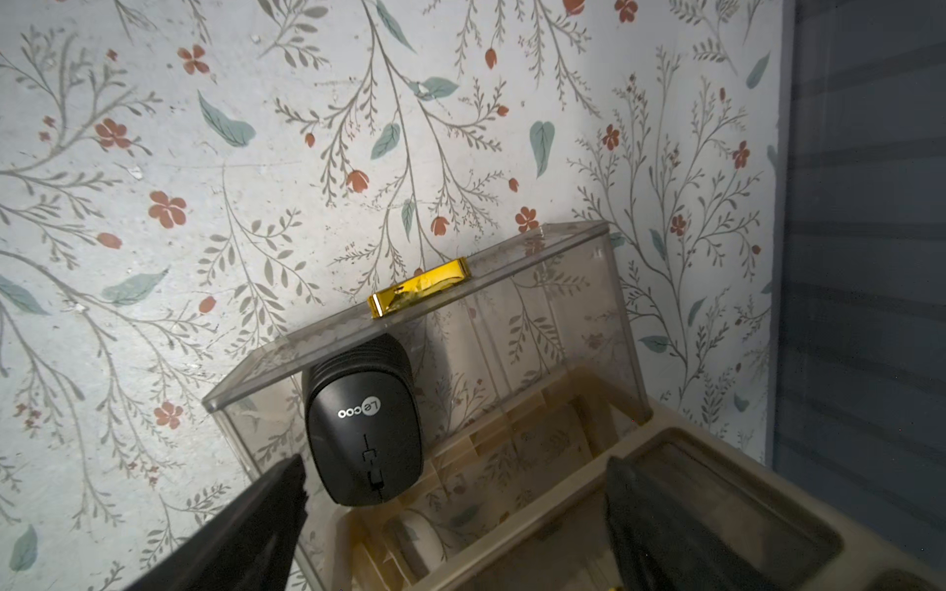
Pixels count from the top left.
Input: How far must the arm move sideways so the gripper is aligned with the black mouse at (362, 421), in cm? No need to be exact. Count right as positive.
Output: -5
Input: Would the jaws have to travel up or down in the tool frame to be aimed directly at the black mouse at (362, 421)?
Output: down
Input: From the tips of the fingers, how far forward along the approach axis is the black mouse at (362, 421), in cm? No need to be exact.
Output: 6
